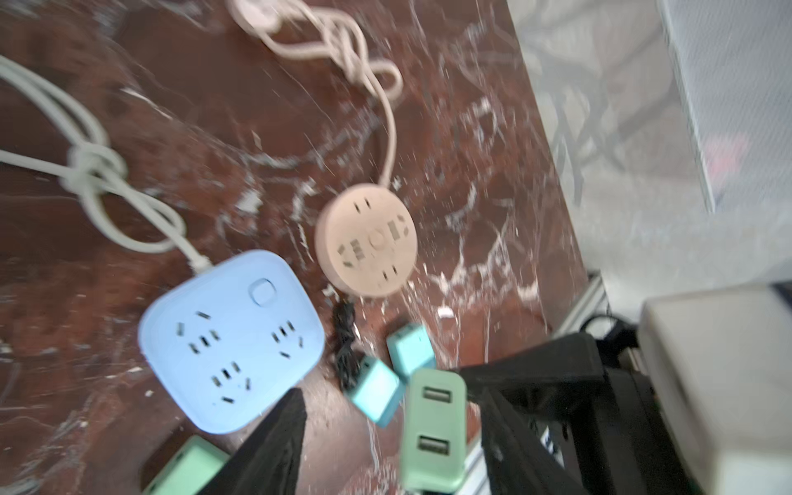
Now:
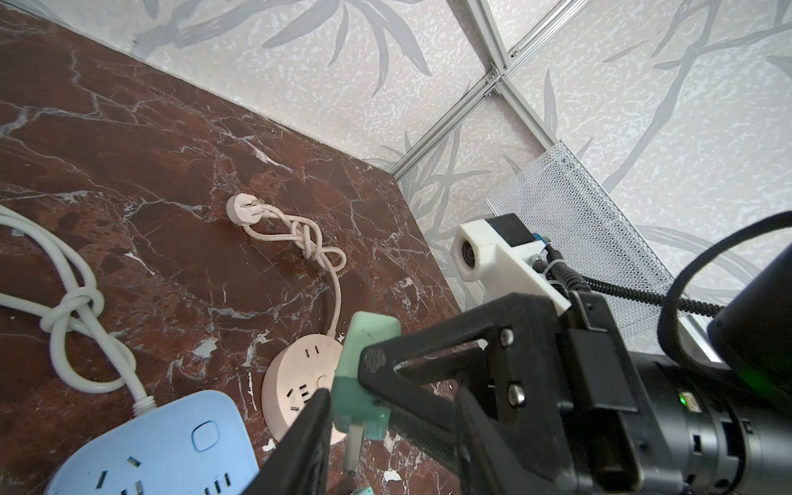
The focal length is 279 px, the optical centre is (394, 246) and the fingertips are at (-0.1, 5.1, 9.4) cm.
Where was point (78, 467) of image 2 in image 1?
[158, 318]
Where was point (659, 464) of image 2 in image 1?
out of view
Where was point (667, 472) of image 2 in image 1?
out of view
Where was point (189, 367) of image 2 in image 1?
[238, 222]
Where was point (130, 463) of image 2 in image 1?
[200, 316]
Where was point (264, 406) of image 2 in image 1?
[319, 258]
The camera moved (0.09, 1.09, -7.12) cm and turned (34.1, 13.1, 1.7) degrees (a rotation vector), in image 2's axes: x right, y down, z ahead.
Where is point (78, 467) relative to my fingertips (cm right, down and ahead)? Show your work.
In image 1: (158, 318)
Lens distortion: small
With the camera's turn undone = (158, 318) rotated by (-34.1, -13.1, -1.7) degrees = (-198, 682)
Shift in x = -198 − 78 = -276 px
Pixels from centre = -198 − 394 = -592 px
Depth = (focal length × move right − pixels from centre × move ahead) / shift = (279 × 0.09 − (-592) × (-7.12)) / (-276) = (25.11 − 4215.04) / (-276) = -4189.93 / (-276) = 15.2 cm
Right of the camera ≈ -17.3 cm
Down from the camera ≈ 11.3 cm
Offset = (right, down, depth) − fingertips = (-17.3, 11.3, 15.2) − (-0.1, 5.1, 9.4) = (-17.2, 6.2, 5.8) cm
Between the fingers? no
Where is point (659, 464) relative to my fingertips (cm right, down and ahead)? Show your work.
In image 1: out of view, so can't triangulate
Estimated depth ≈ 8.4 cm
Right of the camera ≈ 8.0 cm
Down from the camera ≈ 6.2 cm
Offset = (right, down, depth) − fingertips = (8.0, 6.2, 8.4) − (-0.1, 5.1, 9.4) = (8.1, 1.1, -1.0) cm
Between the fingers? no
